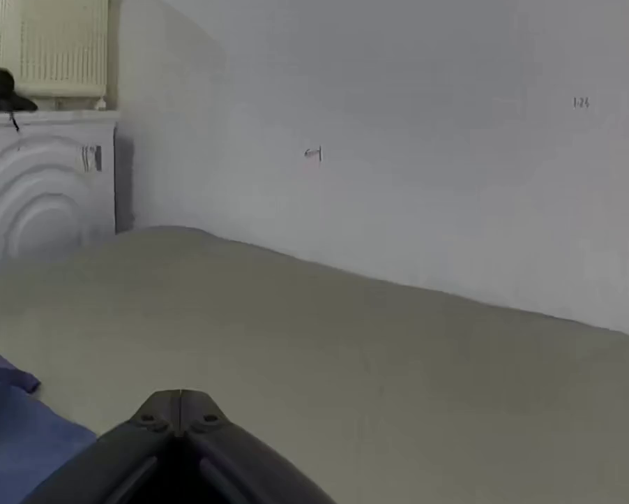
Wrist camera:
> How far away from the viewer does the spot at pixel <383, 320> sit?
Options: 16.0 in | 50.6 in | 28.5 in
28.5 in
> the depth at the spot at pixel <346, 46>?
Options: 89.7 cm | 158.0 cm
89.7 cm
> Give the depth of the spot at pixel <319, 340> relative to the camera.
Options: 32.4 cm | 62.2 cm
62.2 cm
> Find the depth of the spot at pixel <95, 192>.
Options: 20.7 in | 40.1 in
40.1 in
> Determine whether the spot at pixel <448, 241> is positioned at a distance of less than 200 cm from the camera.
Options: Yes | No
Yes
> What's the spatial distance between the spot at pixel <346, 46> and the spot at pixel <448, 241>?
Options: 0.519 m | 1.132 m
0.519 m
